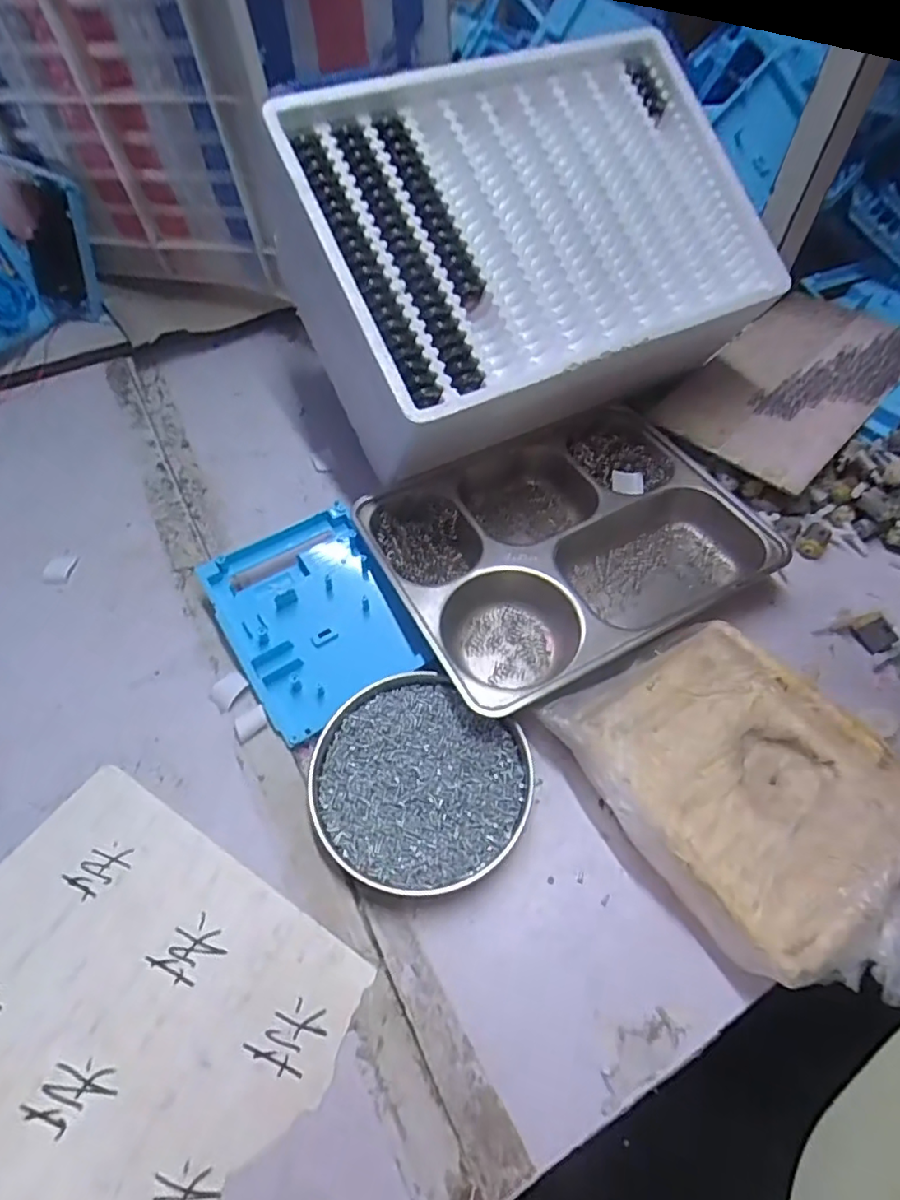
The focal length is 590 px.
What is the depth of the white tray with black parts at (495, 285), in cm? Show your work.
Opposite edges: (292, 302), (721, 142)
Physical size ≈ 39.1 cm
Apparent size = √((721 - 292)² + (302 - 142)²) = 458 px
Distance = focal length · physical size / apparent size = 590 · 39.1 / 458 = 50.4 cm
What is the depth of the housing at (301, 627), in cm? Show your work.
Opposite edges: (211, 560), (313, 740)
Physical size ≈ 15.5 cm
Apparent size = √((313 - 211)² + (740 - 560)²) = 207 px
Distance = focal length · physical size / apparent size = 590 · 15.5 / 207 = 44.2 cm
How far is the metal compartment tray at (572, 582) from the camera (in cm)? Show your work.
Opposite edges: (421, 633), (711, 476)
Physical size ≈ 26.9 cm
Apparent size = √((711 - 421)² + (633 - 476)²) = 330 px
Distance = focal length · physical size / apparent size = 590 · 26.9 / 330 = 48.1 cm
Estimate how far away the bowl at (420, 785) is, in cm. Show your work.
Opposite edges: (307, 785), (533, 785)
Physical size ≈ 14.4 cm
Apparent size = 533 - 307 = 226 px
Distance = focal length · physical size / apparent size = 590 · 14.4 / 226 = 37.6 cm
